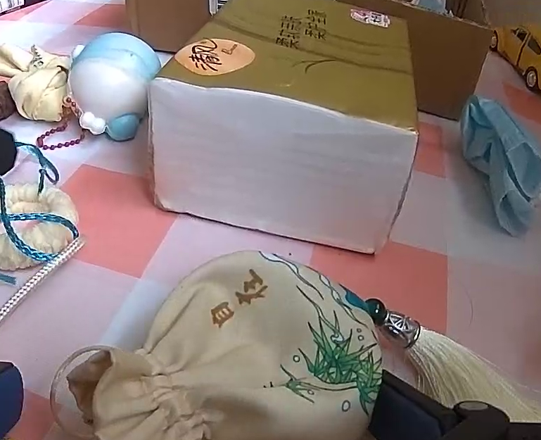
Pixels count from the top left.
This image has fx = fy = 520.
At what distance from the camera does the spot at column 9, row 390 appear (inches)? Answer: about 4.0 inches
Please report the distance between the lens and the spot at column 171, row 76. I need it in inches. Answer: about 7.0 inches
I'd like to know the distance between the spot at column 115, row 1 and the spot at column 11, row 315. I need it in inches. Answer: about 13.6 inches
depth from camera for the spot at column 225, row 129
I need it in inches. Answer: about 7.1 inches
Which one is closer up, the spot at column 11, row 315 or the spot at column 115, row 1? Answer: the spot at column 11, row 315
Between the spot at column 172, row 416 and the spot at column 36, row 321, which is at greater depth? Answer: the spot at column 36, row 321
